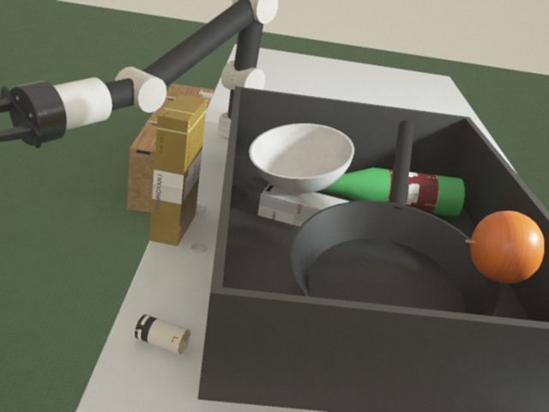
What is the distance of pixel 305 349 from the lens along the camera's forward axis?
59.6cm

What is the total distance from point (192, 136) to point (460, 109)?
95.9 cm

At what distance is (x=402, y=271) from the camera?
813 millimetres

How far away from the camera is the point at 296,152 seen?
1016 mm

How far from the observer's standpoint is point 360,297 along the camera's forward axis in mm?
770

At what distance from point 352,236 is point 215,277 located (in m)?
0.300

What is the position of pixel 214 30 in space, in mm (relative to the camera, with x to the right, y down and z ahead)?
(-95, -279, 1063)

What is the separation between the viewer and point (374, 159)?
3.788ft

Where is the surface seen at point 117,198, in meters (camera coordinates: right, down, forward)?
(-0.558, -0.026, 2.383)

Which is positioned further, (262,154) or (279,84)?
(279,84)

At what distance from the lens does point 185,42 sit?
1042 mm

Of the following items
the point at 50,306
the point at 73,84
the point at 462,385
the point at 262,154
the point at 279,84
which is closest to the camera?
the point at 462,385

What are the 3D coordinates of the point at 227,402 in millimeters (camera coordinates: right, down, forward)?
(-44, 183, 622)

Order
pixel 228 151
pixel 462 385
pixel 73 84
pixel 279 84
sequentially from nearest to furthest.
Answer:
pixel 462 385 < pixel 228 151 < pixel 73 84 < pixel 279 84

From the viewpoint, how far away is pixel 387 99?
1.586 meters

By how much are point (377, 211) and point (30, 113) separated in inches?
18.26

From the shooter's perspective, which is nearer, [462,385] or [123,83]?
[462,385]

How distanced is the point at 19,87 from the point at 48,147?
1.921 metres

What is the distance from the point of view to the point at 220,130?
1.213 m

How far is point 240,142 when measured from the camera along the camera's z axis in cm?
113.6

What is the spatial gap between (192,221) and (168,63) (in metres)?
0.261

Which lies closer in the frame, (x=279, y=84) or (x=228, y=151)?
(x=228, y=151)

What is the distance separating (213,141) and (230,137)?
1.010 feet
